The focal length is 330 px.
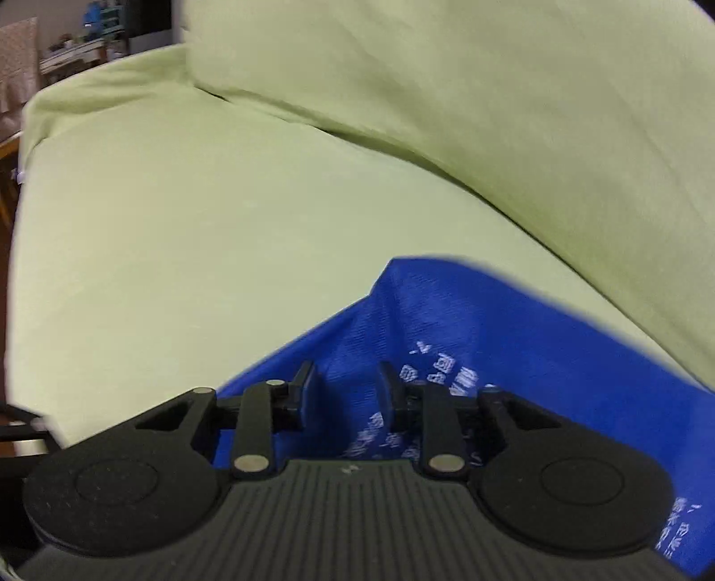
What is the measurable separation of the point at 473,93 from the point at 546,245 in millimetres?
205

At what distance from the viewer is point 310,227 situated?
0.346 m

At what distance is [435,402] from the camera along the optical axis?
83 millimetres

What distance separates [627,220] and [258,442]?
0.369m

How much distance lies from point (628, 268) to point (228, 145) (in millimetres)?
592

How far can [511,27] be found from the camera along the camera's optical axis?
0.794ft

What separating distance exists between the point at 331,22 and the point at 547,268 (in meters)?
0.486

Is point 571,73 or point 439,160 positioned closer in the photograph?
point 571,73

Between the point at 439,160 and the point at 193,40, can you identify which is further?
the point at 193,40

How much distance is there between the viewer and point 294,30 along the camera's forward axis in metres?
0.474

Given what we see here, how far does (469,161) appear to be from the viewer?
1.243 ft

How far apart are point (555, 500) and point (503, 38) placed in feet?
1.291

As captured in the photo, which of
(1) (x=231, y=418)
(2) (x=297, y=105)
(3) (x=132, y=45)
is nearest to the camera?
(1) (x=231, y=418)

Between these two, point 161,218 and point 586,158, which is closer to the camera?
point 586,158

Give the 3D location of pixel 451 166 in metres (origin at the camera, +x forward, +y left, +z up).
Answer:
(0.411, -0.135, 0.157)

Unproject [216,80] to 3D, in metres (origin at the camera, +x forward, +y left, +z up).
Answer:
(0.724, 0.361, 0.554)

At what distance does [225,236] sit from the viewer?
32.5 centimetres

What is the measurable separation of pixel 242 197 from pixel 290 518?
38.5cm

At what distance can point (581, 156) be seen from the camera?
0.262 m

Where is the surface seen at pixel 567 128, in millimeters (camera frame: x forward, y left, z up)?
(259, -222, 159)

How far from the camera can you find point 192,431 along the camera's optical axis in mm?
64

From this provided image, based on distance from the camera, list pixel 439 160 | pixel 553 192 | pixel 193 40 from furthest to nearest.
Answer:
pixel 193 40
pixel 439 160
pixel 553 192

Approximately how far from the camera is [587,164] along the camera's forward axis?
10.22 inches
